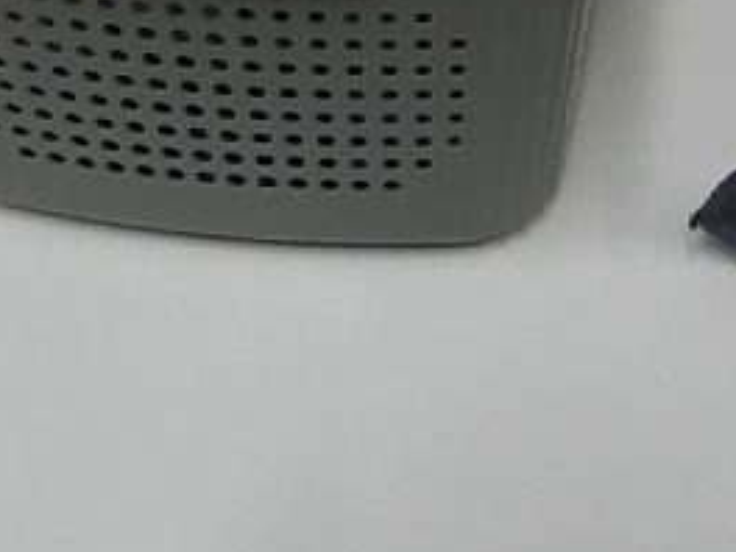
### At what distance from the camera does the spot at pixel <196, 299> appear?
18.5 in

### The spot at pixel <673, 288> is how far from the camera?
18.3 in

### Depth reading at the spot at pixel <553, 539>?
15.9 in

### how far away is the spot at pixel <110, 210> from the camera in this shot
18.9 in

